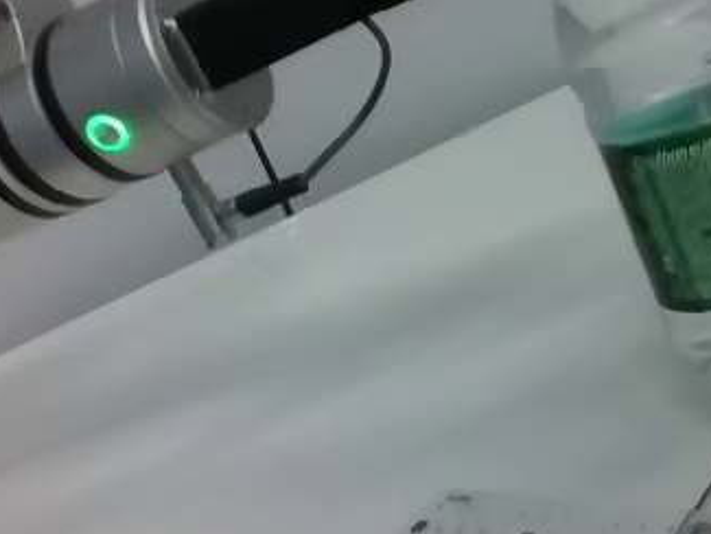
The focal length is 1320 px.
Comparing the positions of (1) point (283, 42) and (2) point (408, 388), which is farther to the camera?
(2) point (408, 388)

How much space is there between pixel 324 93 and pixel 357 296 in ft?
0.71

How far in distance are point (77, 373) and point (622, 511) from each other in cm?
37.0

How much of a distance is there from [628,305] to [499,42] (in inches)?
13.34

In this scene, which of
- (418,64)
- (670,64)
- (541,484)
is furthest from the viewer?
(418,64)

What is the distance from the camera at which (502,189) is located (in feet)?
2.27

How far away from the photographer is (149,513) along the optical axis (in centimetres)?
52.3

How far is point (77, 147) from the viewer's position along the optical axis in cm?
40.0

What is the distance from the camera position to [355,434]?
0.51 m

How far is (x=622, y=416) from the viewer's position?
17.56 inches

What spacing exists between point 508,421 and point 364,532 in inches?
2.65

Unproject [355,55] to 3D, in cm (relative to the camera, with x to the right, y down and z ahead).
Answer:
(0.0, -12.9, 80.9)

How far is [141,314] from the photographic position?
0.74 meters

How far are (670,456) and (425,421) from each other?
0.373ft

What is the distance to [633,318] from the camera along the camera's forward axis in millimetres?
507

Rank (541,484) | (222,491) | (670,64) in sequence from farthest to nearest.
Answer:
(222,491)
(541,484)
(670,64)

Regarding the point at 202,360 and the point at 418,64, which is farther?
the point at 418,64

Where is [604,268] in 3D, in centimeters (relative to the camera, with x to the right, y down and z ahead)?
(10.6, 0.1, 55.7)

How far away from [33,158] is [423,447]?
0.17 m

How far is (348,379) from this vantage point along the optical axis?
558mm

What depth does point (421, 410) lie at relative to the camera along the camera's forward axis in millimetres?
508

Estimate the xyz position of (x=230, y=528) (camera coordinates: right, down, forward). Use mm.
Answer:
(-44, 94, 487)

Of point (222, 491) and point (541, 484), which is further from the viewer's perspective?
point (222, 491)
